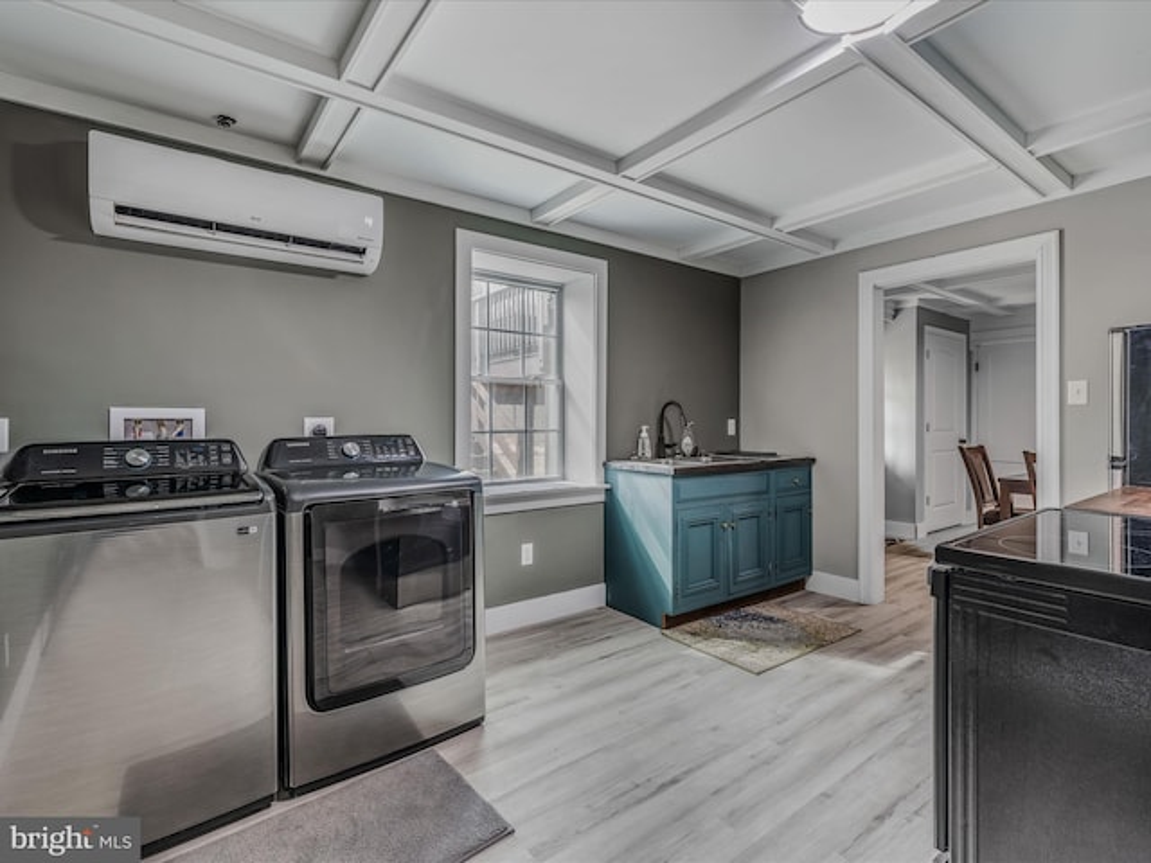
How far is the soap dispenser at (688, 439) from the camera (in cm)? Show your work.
Edges: (686, 421), (689, 457)
Real size ≈ 23.7 cm
Size in the image = √((689 - 686)² + (457 - 421)²) = 36 px
Focal length ≈ 590 px
Depth = focal length · real size / size in the image = 590 · 23.7 / 36 = 388.4 cm
